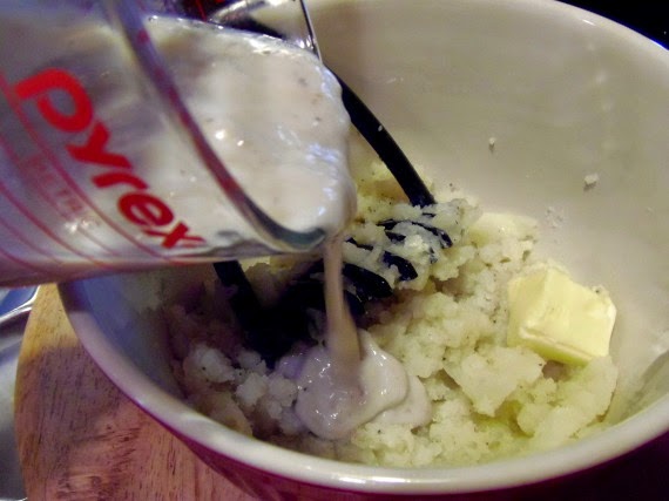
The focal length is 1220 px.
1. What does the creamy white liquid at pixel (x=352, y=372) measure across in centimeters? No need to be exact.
3 cm
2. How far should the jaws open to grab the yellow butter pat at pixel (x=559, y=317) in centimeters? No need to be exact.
4 cm
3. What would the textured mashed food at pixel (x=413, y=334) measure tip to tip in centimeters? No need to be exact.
14 cm
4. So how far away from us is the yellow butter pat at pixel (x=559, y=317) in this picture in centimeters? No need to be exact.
41 cm
